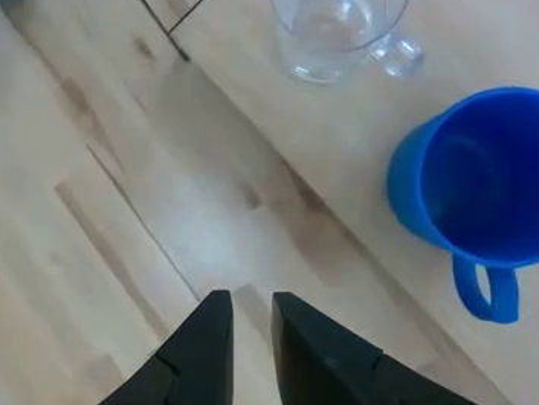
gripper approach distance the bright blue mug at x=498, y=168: 0.209m
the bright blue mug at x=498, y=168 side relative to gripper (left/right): Right
